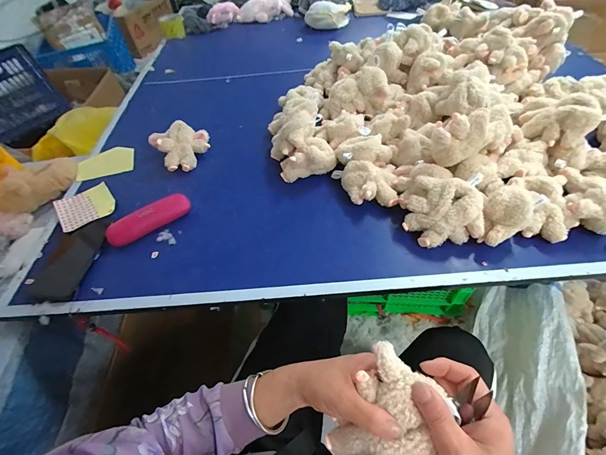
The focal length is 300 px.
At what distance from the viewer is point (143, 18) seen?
87.83 inches

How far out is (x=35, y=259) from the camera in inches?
21.02

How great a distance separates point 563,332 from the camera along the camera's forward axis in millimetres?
717

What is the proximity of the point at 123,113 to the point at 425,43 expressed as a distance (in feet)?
2.621

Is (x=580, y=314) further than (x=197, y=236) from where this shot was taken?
Yes

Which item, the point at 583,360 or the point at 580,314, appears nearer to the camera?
the point at 583,360

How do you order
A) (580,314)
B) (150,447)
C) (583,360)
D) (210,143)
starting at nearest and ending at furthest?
(150,447)
(210,143)
(583,360)
(580,314)

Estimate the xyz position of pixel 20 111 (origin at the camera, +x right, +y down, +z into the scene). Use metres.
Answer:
(-1.076, -0.440, 1.139)

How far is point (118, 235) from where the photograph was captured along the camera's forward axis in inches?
20.68

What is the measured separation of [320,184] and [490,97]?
0.356 metres

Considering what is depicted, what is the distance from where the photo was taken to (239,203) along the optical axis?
0.584m

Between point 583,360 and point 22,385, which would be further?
point 583,360

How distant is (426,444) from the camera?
0.266m

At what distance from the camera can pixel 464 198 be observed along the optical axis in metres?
0.466

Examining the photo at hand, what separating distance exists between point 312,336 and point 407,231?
10.64 inches

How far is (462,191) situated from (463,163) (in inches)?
3.29

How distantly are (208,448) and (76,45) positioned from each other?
2.010 meters

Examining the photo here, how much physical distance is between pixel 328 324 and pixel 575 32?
1.430 metres

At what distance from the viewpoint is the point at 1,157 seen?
0.593 m

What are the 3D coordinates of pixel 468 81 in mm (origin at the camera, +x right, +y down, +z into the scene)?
(325, -287, 586)

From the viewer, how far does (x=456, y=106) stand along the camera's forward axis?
0.585 m

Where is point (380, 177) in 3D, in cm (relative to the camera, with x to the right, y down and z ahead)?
(14.2, -9.2, 55.1)

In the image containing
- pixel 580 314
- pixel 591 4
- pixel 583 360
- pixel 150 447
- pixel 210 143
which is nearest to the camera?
pixel 150 447
